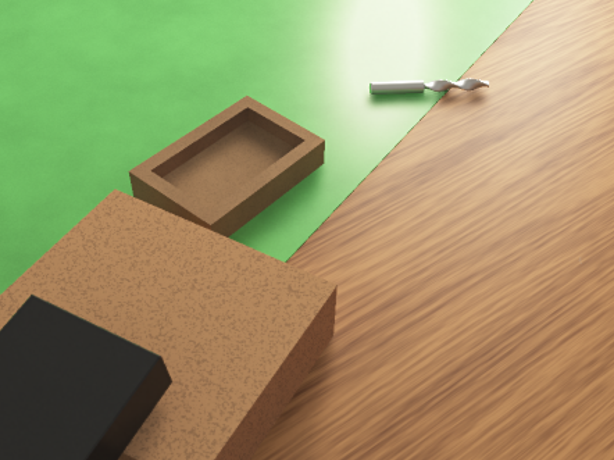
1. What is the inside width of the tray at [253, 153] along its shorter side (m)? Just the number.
0.036
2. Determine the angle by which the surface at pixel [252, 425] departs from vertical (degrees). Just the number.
0
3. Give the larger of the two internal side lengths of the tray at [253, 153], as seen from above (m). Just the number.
0.062
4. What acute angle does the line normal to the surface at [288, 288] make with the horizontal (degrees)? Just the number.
90
